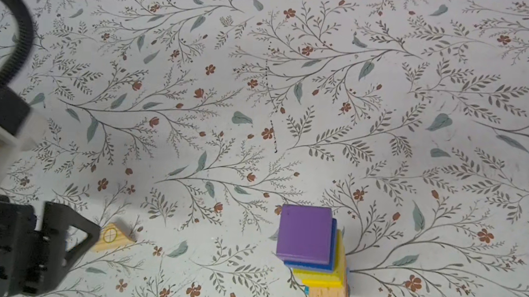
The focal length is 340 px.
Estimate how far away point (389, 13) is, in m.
0.489
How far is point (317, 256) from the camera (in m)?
0.190
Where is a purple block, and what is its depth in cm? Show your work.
Location: (306, 221)
Edge pixels: (279, 232), (331, 237)
Apparent size = sqrt((331 - 279)^2 + (237 - 232)^2) = 52 px
Actual size: about 3.0 cm
Distance from the camera = focal length * actual size / apparent size = 340 * 3.0 / 52 = 19.6 cm
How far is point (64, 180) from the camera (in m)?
0.476
